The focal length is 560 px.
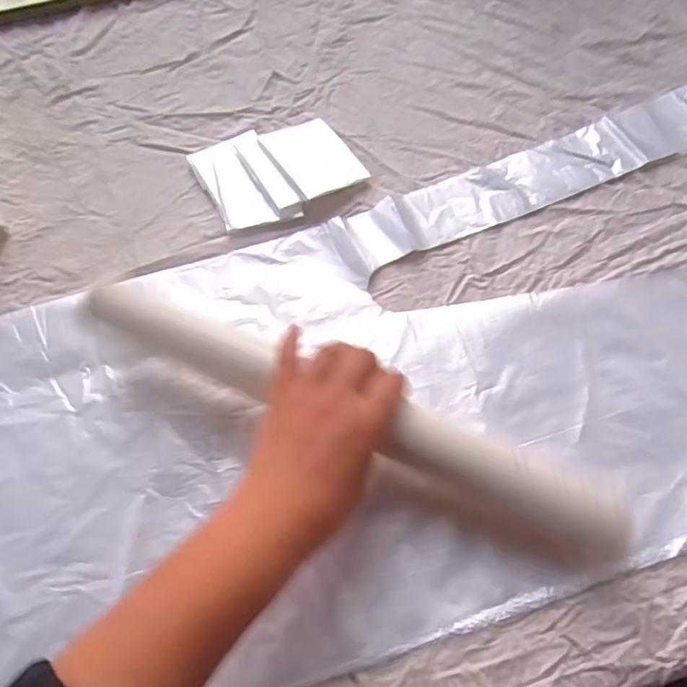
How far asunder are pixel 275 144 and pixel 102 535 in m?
0.333

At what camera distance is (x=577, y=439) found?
0.377 meters

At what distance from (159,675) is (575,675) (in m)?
0.234

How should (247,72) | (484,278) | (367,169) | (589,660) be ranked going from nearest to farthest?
(589,660) → (484,278) → (367,169) → (247,72)

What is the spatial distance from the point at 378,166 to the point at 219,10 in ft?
0.881

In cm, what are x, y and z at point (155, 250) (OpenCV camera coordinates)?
(-15.1, -7.5, 45.4)

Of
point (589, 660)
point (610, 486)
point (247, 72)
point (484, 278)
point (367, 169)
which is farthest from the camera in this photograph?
point (247, 72)

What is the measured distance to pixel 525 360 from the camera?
403 mm

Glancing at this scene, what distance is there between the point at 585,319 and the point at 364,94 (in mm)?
289

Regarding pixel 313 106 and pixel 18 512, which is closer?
pixel 18 512

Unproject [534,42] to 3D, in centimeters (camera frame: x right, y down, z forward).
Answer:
(18.6, -29.4, 55.1)

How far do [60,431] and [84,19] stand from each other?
1.468 feet

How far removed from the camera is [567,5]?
0.571 meters

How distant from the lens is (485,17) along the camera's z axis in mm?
569

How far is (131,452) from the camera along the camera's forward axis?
1.252 feet

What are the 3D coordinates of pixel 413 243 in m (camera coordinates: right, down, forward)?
(0.055, -0.078, 0.441)

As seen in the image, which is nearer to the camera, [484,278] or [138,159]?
[484,278]

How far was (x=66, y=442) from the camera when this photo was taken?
0.386 meters

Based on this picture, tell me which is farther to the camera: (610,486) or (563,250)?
(563,250)

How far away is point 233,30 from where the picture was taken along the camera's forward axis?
22.33 inches

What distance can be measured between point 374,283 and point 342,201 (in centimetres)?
8.4

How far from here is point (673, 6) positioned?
0.555 meters

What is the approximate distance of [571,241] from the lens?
44.7cm
